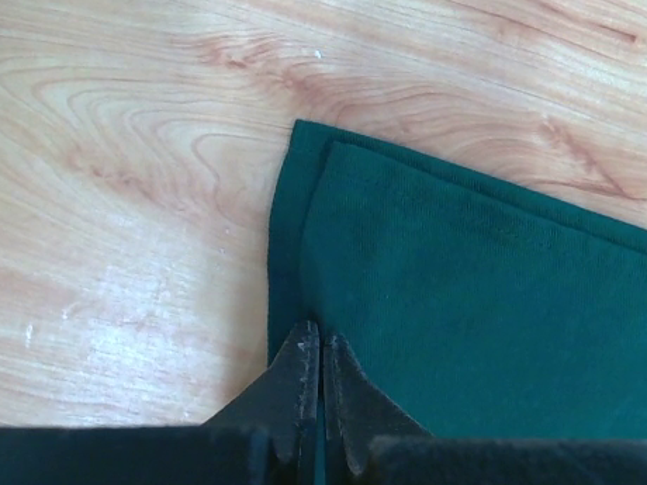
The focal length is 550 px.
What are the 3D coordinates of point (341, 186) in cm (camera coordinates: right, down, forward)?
(0.5, -1.5, 14.9)

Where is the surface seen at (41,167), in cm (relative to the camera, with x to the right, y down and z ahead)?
(-7.2, -1.9, 14.1)

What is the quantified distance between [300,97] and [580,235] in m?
0.09

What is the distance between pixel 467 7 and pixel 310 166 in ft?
0.20

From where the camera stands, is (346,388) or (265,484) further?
(346,388)

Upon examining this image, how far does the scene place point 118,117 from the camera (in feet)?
0.47

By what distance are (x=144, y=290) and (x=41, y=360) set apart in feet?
0.11

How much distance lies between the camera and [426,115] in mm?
152

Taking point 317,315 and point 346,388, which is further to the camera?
point 317,315

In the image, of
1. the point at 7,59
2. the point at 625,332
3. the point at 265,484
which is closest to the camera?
the point at 265,484

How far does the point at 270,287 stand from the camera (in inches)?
5.85

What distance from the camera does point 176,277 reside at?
0.478ft

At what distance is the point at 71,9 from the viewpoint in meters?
0.14

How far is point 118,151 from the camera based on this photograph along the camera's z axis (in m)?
0.14

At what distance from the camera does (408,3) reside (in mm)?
151

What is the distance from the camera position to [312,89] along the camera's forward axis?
0.15 metres

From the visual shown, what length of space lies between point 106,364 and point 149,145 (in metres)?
0.06

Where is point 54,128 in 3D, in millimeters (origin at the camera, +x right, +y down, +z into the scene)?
(-69, -29, 141)

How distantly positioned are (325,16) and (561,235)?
0.09 m

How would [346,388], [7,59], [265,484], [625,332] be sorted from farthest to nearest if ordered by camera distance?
[625,332] > [7,59] > [346,388] > [265,484]

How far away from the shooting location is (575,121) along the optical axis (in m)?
0.16

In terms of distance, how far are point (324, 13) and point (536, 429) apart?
133 mm

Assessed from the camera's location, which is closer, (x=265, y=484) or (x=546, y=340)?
(x=265, y=484)
